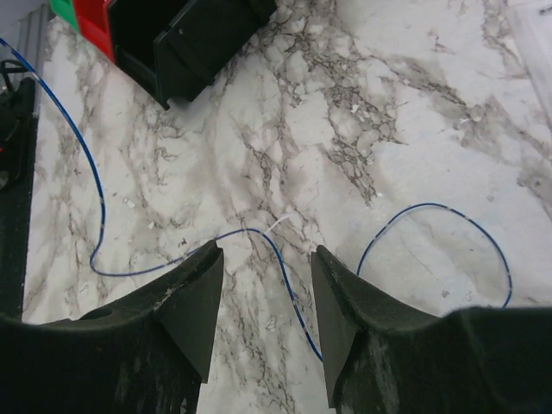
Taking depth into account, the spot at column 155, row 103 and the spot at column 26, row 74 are 29.9 cm apart.
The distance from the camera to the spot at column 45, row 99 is 50.2 cm.
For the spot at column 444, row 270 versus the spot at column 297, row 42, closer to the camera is the spot at column 444, row 270.
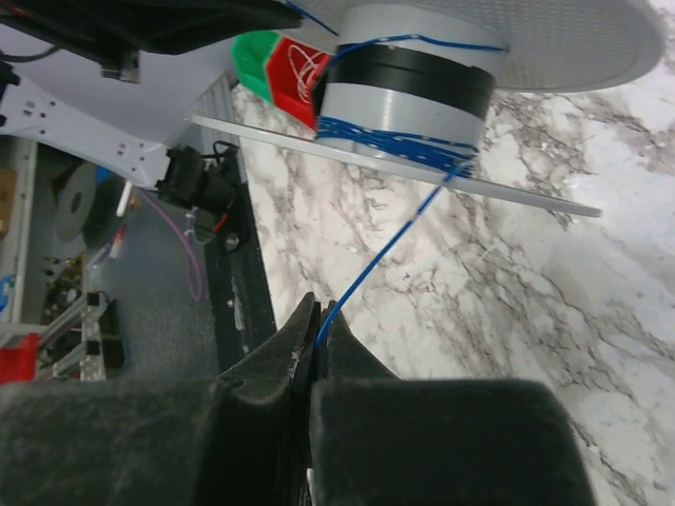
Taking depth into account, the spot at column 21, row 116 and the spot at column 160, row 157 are 16.6 cm apart.
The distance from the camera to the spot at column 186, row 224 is 78.5 cm.
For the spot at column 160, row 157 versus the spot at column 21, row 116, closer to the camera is the spot at column 21, row 116.
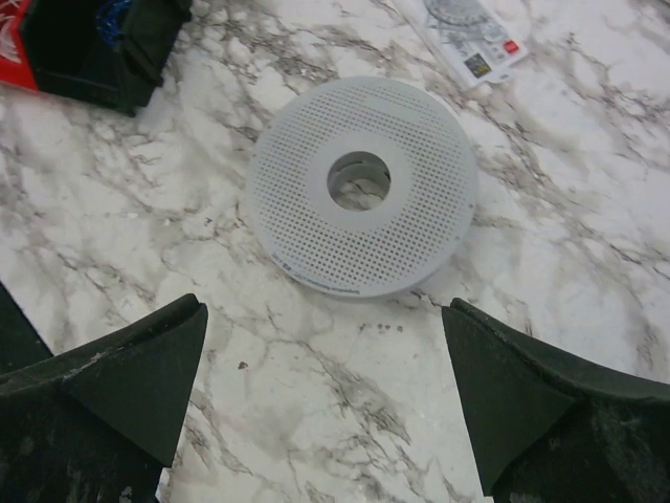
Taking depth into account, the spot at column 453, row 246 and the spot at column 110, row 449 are 28.7 cm apart.
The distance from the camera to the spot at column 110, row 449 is 8.9 cm.
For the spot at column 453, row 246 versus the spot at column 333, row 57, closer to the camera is the spot at column 453, row 246.
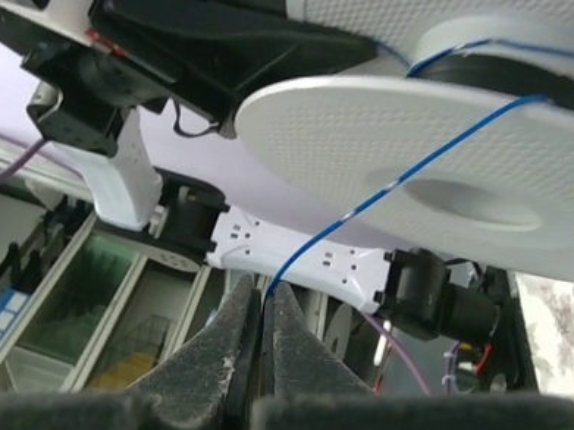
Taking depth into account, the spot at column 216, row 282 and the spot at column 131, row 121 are 246.6 cm apart.
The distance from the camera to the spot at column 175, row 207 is 63.2 cm.
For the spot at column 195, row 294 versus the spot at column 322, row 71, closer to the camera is the spot at column 322, row 71.
